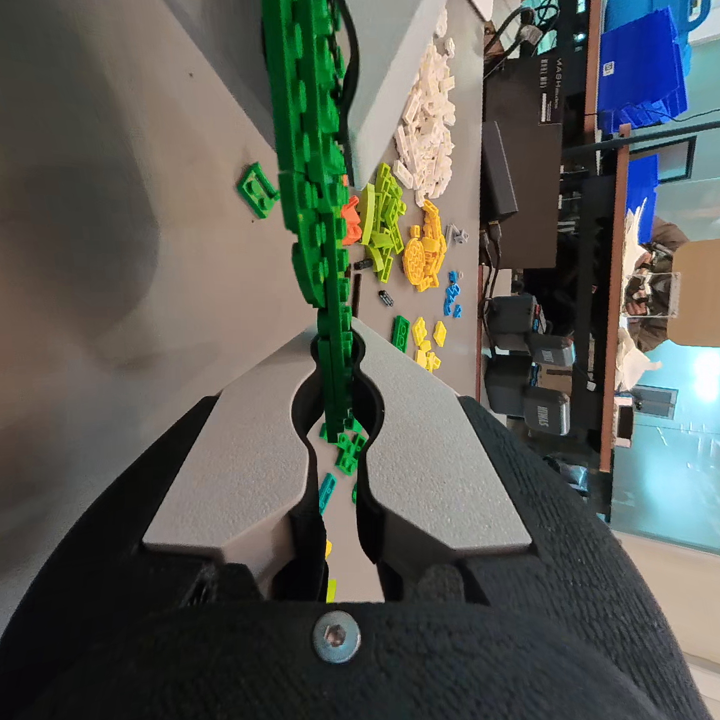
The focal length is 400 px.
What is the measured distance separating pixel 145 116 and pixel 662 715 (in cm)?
16.9

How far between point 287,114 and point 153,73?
85mm

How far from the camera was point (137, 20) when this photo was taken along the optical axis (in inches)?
4.56

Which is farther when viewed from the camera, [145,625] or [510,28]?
[510,28]

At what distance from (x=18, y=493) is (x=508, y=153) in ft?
1.888

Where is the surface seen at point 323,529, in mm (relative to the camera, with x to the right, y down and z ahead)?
(-20, 89, 212)

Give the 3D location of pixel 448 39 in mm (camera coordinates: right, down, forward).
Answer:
(69, -254, 322)

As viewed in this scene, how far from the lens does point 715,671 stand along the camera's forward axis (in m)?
3.337

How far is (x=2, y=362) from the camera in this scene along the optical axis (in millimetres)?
93

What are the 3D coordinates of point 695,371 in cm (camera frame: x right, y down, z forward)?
(254.9, 8.5, 322.8)

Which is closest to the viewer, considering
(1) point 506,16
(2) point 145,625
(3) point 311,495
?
(2) point 145,625

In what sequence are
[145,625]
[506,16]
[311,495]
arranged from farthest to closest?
[506,16] > [311,495] > [145,625]

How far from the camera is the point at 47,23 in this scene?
3.81 inches

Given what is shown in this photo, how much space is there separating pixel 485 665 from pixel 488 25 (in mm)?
569

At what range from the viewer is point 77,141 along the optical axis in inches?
4.12

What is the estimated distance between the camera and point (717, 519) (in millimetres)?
3296

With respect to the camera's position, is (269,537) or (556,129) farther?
(556,129)

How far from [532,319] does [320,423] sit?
1.135ft

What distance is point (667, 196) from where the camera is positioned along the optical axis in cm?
312.7

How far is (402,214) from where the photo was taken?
27.1 cm

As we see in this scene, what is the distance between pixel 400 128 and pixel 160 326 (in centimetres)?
20.6

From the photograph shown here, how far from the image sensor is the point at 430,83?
0.284 meters
